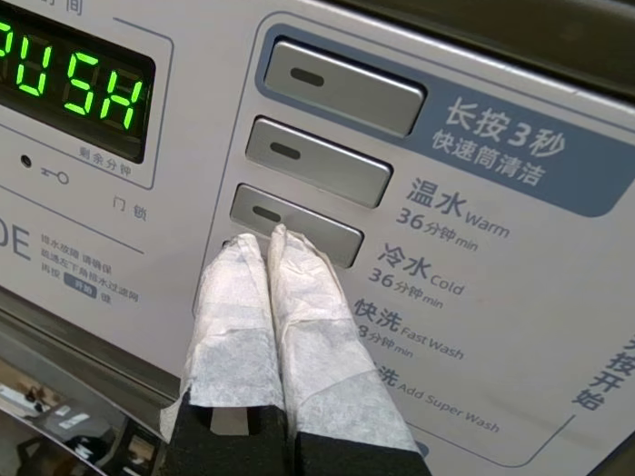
Looking at this photo, what's the depth of the spot at (526, 164) in m?
Answer: 0.127 m.
How far is the spot at (371, 442) from me, looking through this camera in m?
Answer: 0.080 m.
Find the distance between the spot at (396, 116) and the spot at (573, 18). In m, please.
Answer: 0.034 m.
How much distance lies between the spot at (371, 442) and the spot at (611, 16), point to point in m?
Answer: 0.084 m.
